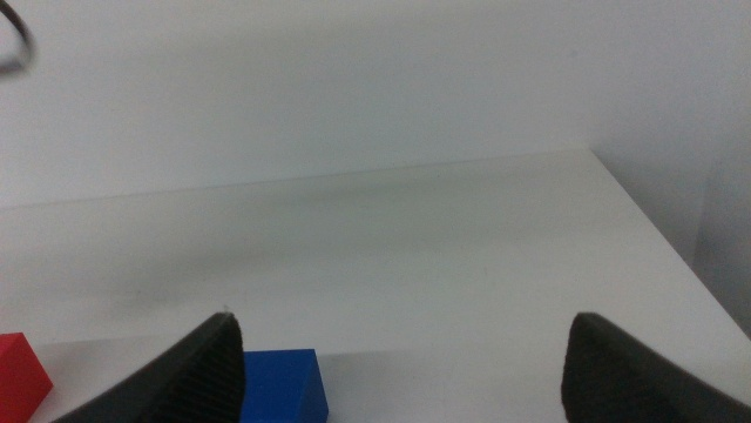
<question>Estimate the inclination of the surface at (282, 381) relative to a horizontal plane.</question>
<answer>2 degrees</answer>
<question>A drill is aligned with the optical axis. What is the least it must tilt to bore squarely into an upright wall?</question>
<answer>27 degrees</answer>
